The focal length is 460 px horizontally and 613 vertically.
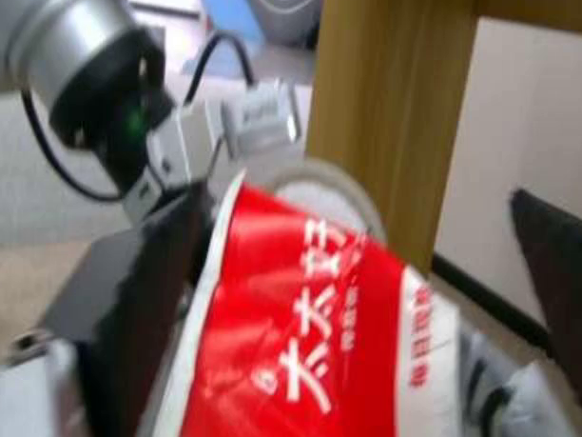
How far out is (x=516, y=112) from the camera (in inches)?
44.23

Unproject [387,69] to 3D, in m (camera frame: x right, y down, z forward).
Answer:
(0.181, -0.210, 0.857)

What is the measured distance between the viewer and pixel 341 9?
0.783 m

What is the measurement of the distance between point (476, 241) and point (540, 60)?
0.383 metres

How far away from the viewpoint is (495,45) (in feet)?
3.801

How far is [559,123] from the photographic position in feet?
3.396

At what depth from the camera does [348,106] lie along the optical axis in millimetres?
845

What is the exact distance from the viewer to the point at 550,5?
2.573ft

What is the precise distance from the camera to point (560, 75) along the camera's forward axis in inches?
40.61

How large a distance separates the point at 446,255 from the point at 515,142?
321mm

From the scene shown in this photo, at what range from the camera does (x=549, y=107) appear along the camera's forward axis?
1.056 metres

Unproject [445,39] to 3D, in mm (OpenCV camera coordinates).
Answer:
(306, -265, 895)

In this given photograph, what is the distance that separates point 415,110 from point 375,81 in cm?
11.6

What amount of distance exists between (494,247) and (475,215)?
8.2 cm

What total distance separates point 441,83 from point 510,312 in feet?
1.656

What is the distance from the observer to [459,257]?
1291 mm

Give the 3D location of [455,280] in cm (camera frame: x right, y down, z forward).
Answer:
(45.7, 13.0, 126.0)

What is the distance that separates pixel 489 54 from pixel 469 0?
329 mm
